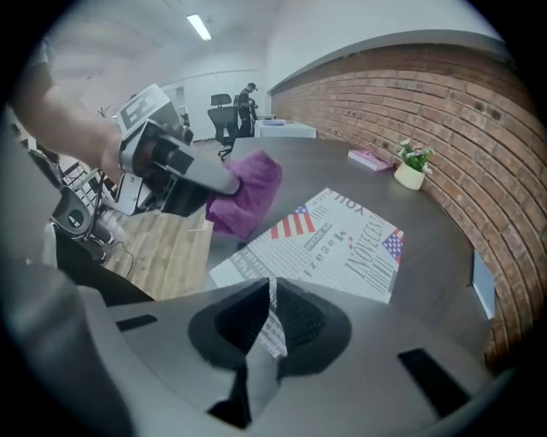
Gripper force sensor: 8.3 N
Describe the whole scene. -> A dark table runs beside a brick wall, with a printed sheet or placemat, a potted plant and a few flat items on it. On the left, a person's arm is by a gripper that holds a purple cloth. Another person and some office chairs are in the background.
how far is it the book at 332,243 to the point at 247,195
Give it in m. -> 0.124
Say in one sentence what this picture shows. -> A gripper holds a purple cloth over a dark table in an office-like room with a brick wall.
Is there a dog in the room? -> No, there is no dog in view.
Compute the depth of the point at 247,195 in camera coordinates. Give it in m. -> 0.145
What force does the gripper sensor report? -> The gripper force sensor reports 8.3 N.
